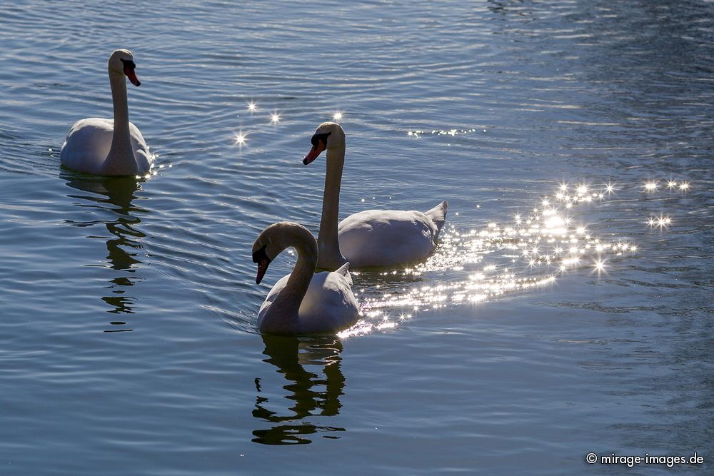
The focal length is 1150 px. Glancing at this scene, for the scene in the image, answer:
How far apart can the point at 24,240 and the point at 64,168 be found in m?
2.75

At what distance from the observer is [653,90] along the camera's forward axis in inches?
758

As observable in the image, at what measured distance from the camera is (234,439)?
8320 millimetres

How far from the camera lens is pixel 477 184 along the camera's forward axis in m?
15.0

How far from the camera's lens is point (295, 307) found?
405 inches

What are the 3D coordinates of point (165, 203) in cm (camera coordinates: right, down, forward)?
(-231, -42, 1392)

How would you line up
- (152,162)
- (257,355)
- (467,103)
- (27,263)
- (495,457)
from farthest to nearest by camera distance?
1. (467,103)
2. (152,162)
3. (27,263)
4. (257,355)
5. (495,457)

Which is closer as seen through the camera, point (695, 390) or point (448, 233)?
point (695, 390)

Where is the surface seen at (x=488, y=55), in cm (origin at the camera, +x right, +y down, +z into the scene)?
(249, -346, 2184)

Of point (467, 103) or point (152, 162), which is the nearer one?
point (152, 162)

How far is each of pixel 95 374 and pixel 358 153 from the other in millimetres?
7528

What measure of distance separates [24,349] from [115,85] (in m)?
5.98

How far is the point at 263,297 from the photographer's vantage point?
11.2 meters

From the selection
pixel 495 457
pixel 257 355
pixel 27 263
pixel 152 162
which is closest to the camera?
pixel 495 457

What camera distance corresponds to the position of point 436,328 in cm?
1072

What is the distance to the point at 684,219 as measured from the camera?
13664 mm

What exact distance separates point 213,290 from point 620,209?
545cm

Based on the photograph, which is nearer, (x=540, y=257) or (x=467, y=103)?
(x=540, y=257)

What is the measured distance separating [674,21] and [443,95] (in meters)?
7.35

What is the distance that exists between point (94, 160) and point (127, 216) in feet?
5.42

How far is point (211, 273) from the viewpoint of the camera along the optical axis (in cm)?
1165

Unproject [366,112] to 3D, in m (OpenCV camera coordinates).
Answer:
(0.15, -1.99, 18.25)

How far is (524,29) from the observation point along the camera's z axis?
23641 mm
